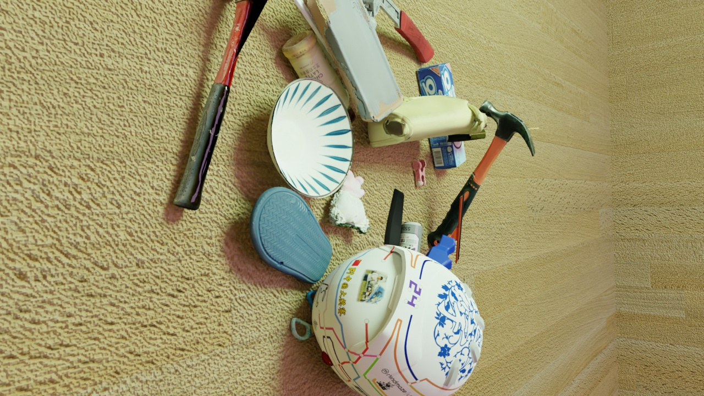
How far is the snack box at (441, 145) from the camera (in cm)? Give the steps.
Edges: (433, 65), (451, 167)
Actual size: about 23.0 cm
Size in the image = sqrt((451 - 433)^2 + (167 - 65)^2) = 104 px
Focal length: about 500 px
Distance = focal length * actual size / size in the image = 500 * 23.0 / 104 = 110.6 cm
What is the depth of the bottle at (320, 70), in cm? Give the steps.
Edges: (302, 31), (353, 120)
Actual size: about 16.5 cm
Size in the image = sqrt((353 - 302)^2 + (120 - 31)^2) = 103 px
Distance = focal length * actual size / size in the image = 500 * 16.5 / 103 = 80.1 cm
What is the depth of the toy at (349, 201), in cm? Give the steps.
Edges: (350, 170), (359, 231)
Actual size: about 10.7 cm
Size in the image = sqrt((359 - 350)^2 + (231 - 170)^2) = 62 px
Distance = focal length * actual size / size in the image = 500 * 10.7 / 62 = 86.3 cm
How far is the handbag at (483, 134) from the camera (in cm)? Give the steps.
Edges: (448, 135), (529, 133)
Actual size: about 16.6 cm
Size in the image = sqrt((529 - 448)^2 + (135 - 133)^2) = 81 px
Distance = focal length * actual size / size in the image = 500 * 16.6 / 81 = 102.5 cm
